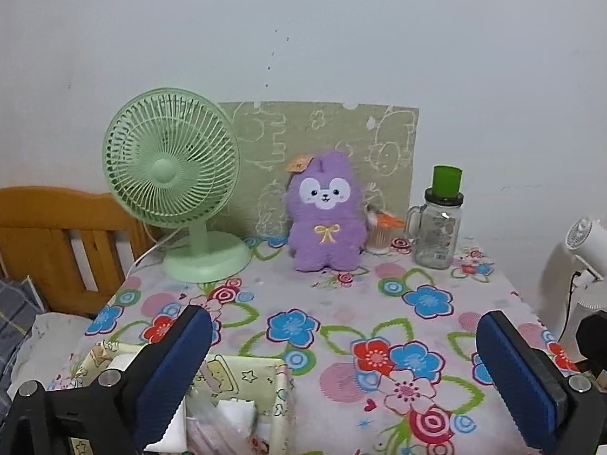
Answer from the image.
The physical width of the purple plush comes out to 13.8 cm.
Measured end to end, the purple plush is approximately 22.1 cm.
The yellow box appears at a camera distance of 19.8 cm.
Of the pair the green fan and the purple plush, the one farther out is the purple plush.
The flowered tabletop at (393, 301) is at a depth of 50.8 cm.
